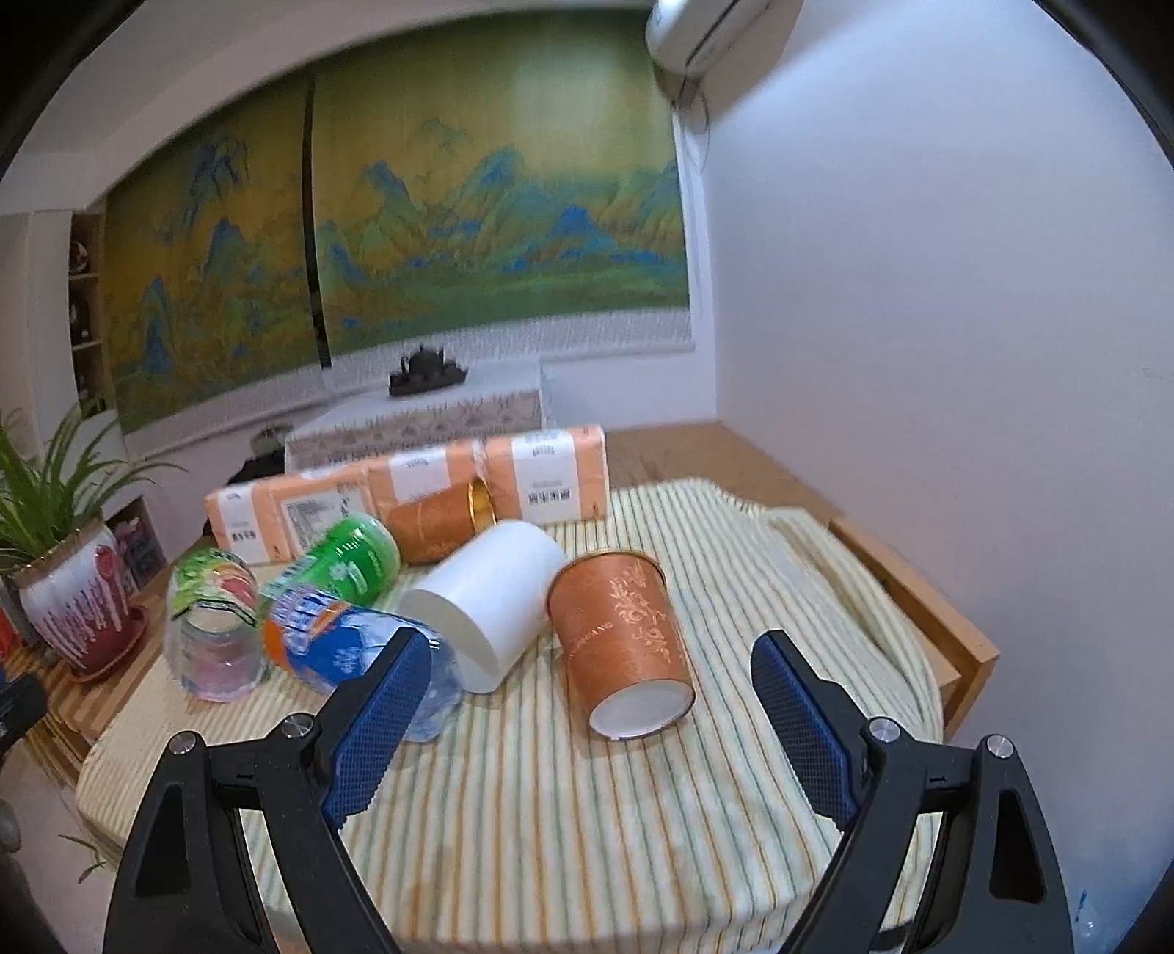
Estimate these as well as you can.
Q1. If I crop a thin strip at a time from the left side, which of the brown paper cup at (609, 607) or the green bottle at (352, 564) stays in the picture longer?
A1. The brown paper cup

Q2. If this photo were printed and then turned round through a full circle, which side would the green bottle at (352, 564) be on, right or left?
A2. Left

